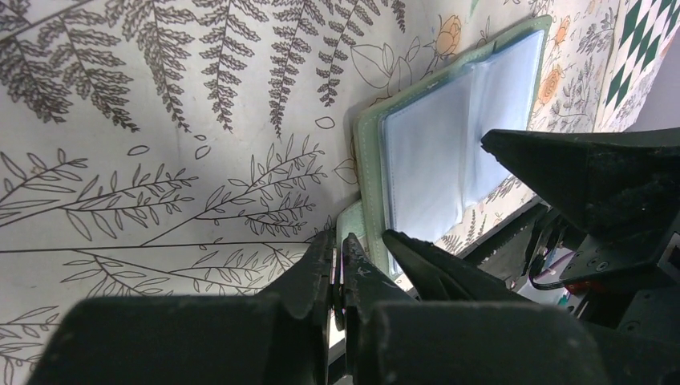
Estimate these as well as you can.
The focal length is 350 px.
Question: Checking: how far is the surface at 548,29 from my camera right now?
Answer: 219mm.

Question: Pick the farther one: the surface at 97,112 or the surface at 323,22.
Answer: The surface at 323,22.

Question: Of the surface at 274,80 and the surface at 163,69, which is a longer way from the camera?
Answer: The surface at 274,80.

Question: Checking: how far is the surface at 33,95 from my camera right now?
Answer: 71mm.

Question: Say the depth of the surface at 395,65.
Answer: 140mm.

